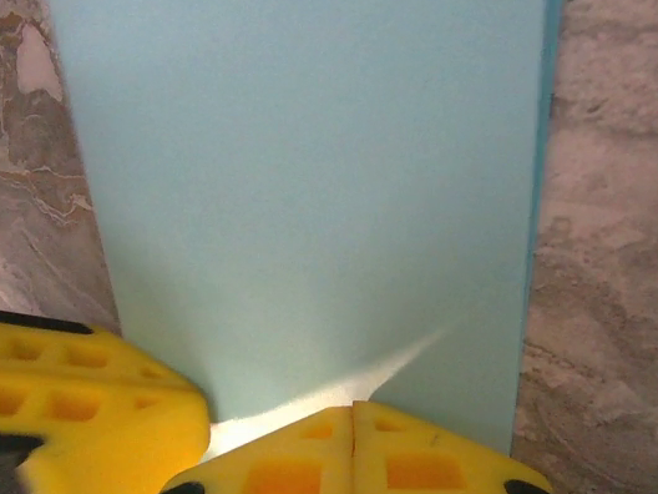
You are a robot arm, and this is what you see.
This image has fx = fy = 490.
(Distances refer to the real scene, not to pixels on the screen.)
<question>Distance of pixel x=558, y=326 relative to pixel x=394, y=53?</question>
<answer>roughly 0.047 meters</answer>
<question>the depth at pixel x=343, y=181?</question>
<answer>roughly 0.083 meters</answer>
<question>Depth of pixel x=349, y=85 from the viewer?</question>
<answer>roughly 0.078 meters</answer>
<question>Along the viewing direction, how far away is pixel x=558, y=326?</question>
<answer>roughly 0.068 meters</answer>
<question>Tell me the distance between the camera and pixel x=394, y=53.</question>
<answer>roughly 0.073 meters</answer>
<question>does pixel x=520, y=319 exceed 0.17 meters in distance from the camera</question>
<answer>no</answer>
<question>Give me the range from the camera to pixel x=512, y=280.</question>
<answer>roughly 0.071 meters</answer>
